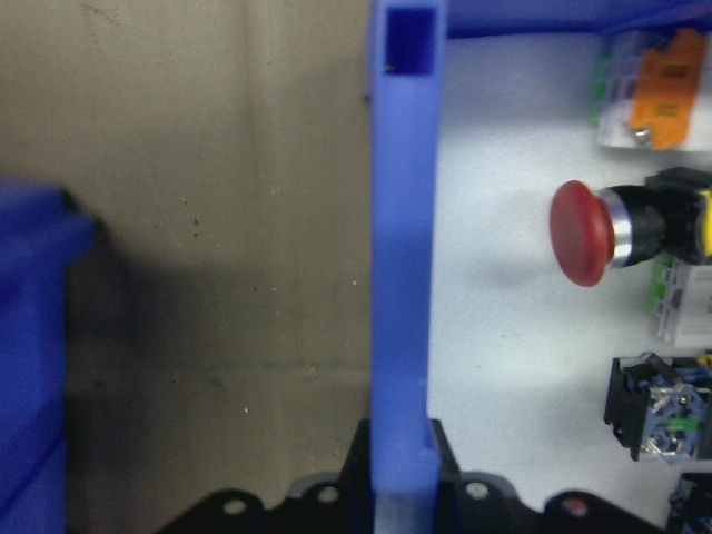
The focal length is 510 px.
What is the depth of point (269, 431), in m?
0.27
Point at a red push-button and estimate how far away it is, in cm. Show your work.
Position in the image: (581, 234)
Endpoints: (572, 180), (589, 285)
Size in the image = sqrt((589 - 572)^2 + (285 - 180)^2) = 106 px
Actual size ≈ 4.5 cm
Depth = focal length * actual size / size in the image = 510 * 4.5 / 106 = 21.7 cm
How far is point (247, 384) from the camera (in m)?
0.26
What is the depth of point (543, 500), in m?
0.11
